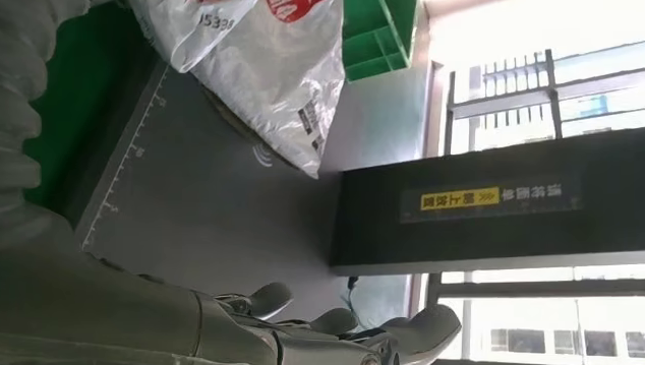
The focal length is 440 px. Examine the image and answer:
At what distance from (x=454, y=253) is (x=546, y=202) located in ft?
0.333

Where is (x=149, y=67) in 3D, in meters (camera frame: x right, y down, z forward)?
(-0.126, -0.083, 0.328)

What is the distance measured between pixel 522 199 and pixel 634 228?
0.323 ft

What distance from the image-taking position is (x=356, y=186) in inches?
21.47

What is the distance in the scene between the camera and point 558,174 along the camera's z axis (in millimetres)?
425

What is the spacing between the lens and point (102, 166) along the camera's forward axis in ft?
0.913

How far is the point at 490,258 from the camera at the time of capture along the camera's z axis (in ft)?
1.357

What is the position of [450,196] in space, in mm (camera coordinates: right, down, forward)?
(140, 16, 473)

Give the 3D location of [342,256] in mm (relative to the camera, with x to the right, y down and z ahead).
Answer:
(23, 86, 499)

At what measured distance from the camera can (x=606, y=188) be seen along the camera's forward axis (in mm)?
394

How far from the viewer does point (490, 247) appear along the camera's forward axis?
419 mm

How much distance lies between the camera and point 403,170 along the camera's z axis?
0.523 metres

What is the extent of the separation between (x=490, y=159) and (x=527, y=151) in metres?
0.038

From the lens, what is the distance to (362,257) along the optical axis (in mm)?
485

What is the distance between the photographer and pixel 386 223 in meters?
0.495
